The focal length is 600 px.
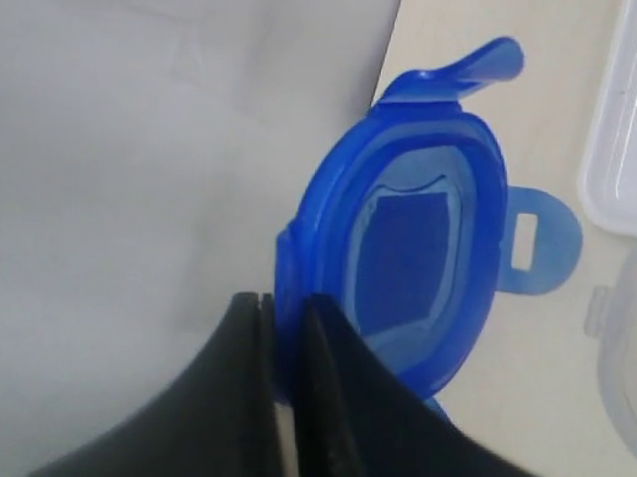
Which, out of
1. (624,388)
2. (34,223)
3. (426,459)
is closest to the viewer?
(426,459)

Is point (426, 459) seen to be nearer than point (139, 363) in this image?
Yes

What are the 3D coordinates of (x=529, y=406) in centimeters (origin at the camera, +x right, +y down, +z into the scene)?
(12.1, 9.7, 36.2)

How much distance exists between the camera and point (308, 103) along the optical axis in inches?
19.80

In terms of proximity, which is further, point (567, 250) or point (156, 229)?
point (156, 229)

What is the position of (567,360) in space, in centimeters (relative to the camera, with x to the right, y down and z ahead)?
(13.9, 6.8, 35.1)

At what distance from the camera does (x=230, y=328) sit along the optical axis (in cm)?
10.4

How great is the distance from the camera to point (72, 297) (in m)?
0.402

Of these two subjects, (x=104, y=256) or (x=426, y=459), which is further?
(x=104, y=256)

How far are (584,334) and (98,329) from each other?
30.7 centimetres

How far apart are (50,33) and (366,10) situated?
10.75 inches

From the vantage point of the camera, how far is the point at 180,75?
433mm

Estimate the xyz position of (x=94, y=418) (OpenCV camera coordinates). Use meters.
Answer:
(-0.155, 0.125, 0.422)

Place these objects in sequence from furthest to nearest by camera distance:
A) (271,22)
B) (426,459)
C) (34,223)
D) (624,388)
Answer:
(271,22)
(34,223)
(624,388)
(426,459)

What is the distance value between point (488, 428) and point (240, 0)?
0.347 m

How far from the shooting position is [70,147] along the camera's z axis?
390mm

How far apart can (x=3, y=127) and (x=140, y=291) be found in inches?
5.62

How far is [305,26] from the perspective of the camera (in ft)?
1.619

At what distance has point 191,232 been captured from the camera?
1.483 ft

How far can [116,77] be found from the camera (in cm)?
40.4

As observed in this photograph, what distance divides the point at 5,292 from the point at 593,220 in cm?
35.7

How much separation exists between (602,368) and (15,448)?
0.356 metres

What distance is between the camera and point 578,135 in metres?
0.377
